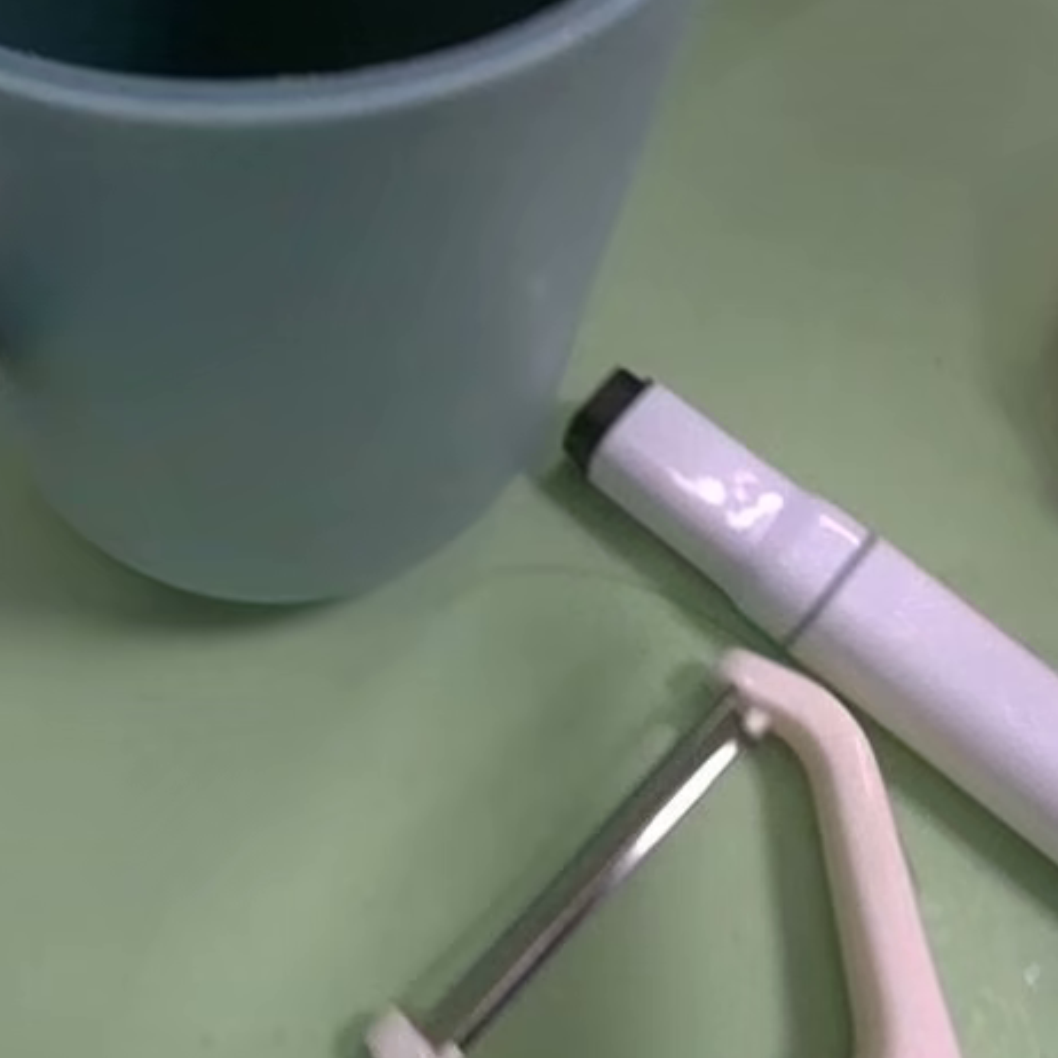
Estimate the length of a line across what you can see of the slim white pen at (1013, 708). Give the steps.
True size: about 1.7 cm
Edge pixels: (955, 781), (1048, 665)
Size in pixels = sqrt((1048 - 955)^2 + (781 - 665)^2) = 149 px
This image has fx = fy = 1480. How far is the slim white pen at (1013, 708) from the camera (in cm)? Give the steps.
Depth = focal length * true size / size in pixels = 1480 * 1.7 / 149 = 16.9 cm
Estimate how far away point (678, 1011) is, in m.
0.163
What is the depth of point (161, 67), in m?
0.164
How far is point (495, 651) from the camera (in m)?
0.182
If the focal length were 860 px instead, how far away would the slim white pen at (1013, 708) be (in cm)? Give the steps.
Depth = focal length * true size / size in pixels = 860 * 1.7 / 149 = 9.8 cm
